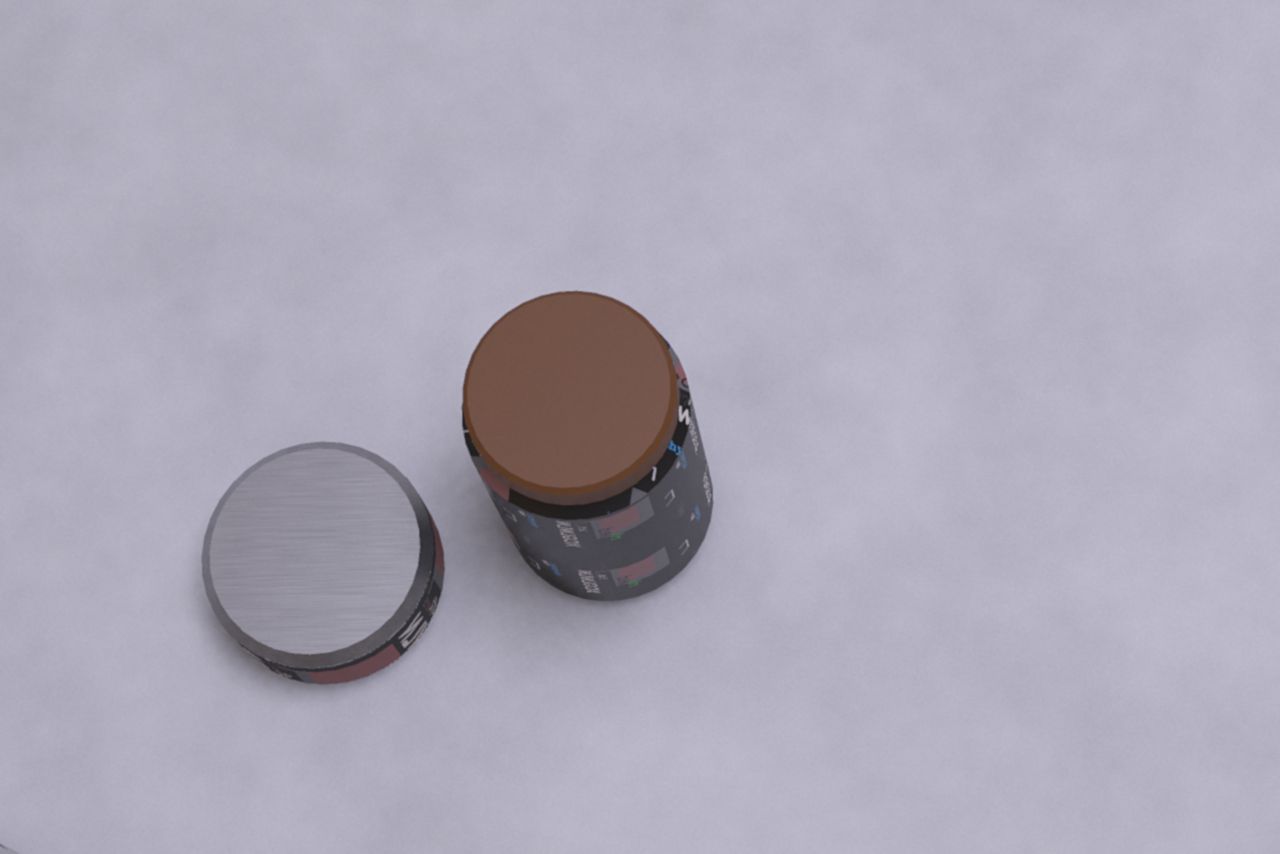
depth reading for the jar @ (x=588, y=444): 35.4 inches
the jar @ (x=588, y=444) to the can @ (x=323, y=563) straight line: 5.7 inches
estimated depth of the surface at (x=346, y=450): 39.8 inches
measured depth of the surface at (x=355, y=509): 39.4 inches
